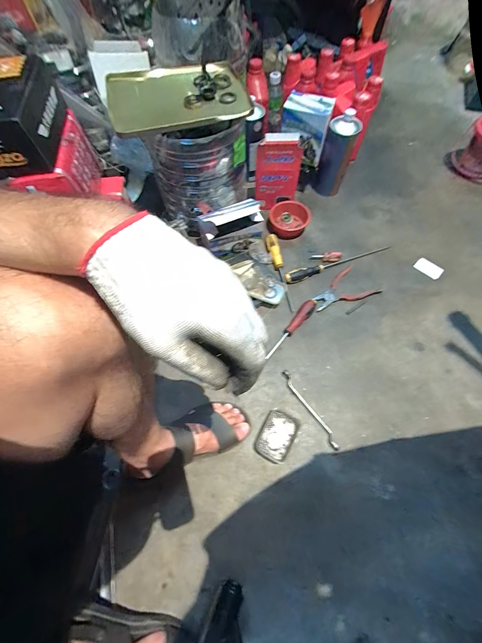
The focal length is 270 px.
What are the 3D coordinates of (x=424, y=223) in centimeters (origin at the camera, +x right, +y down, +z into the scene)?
(58.6, -31.0, 85.0)

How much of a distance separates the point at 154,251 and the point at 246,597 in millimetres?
605

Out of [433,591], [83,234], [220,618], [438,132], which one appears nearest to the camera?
[83,234]

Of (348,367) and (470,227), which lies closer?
(348,367)

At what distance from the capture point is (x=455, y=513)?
0.52 meters

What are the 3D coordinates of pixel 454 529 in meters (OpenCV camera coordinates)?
(0.413, 0.404, 0.511)

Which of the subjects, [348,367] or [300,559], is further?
[348,367]

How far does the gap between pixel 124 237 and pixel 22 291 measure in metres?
0.08

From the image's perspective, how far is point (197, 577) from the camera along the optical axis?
48.0 cm

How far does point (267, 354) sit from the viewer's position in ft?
2.16

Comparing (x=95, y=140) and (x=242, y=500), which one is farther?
(x=95, y=140)

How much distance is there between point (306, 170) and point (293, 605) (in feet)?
3.50

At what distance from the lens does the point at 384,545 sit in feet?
1.63

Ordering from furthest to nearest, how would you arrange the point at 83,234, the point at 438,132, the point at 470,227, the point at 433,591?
1. the point at 438,132
2. the point at 470,227
3. the point at 433,591
4. the point at 83,234

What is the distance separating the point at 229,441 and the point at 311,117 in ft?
2.78

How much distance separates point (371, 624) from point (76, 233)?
2.368 feet

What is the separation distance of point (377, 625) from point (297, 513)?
0.20m

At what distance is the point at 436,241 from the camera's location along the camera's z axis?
81.6 cm

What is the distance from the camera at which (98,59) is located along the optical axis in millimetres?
714

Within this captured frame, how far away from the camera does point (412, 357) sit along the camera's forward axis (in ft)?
2.13

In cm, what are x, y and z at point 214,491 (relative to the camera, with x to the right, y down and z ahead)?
(-5.4, 34.7, 53.8)

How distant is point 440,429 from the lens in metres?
0.58

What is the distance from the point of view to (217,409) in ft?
1.87
